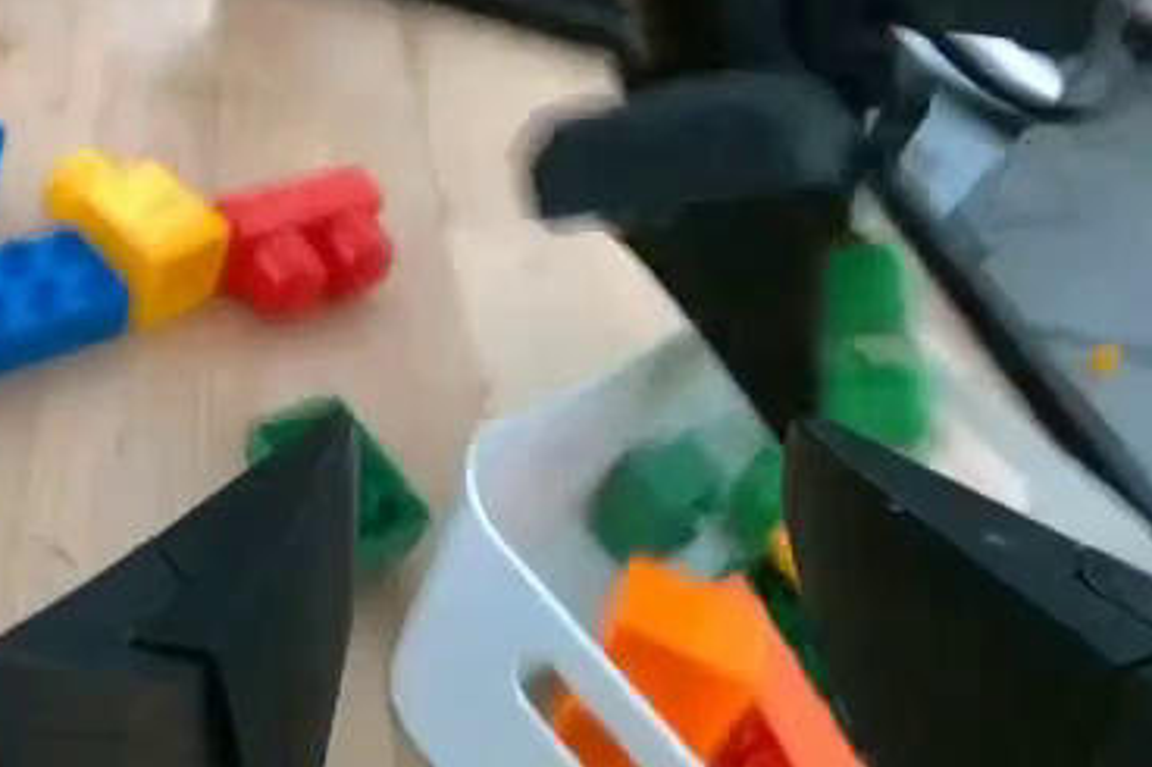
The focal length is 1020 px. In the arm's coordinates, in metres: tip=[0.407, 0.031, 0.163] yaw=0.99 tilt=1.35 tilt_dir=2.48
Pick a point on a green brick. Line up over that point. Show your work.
Green brick: pixel (662, 483)
Spot straight below the gripper: below the picture
Offset right in the picture ~ 0.082 m
Offset up in the picture ~ 0.129 m
Picture right, in the arm's axes = (cos(yaw), sin(yaw)) = (cos(0.99), sin(0.99)) = (0.549, 0.836)
Picture up, in the arm's axes = (-sin(yaw), cos(yaw)) = (-0.836, 0.549)
Move = offset right * picture right + offset up * picture up = 0.082 * (0.549, 0.836) + 0.129 * (-0.836, 0.549) = (-0.063, 0.139) m
Goal = tip + move = (0.407, 0.031) + (-0.063, 0.139) = (0.344, 0.170) m
Distance to move = sqrt((-0.063)**2 + 0.139**2) = 0.153 m
Lined up to begin with (within 0.02 m)? 0.153 >= 0.02, so no
